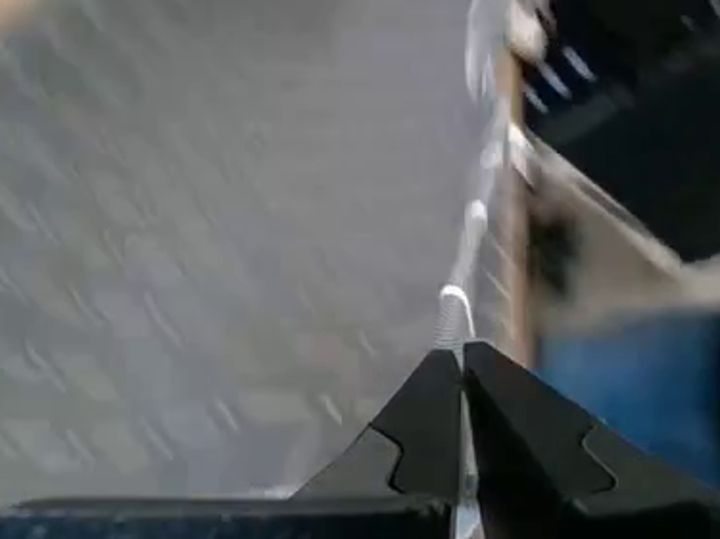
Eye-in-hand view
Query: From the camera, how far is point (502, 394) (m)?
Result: Around 0.081 metres.
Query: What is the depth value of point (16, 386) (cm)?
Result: Around 26.4 centimetres.
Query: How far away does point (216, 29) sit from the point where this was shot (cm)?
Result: Around 40.3 centimetres.
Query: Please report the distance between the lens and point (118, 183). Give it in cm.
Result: Around 32.1 centimetres.
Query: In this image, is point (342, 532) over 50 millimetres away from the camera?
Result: Nope.
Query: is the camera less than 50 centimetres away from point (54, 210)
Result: Yep.
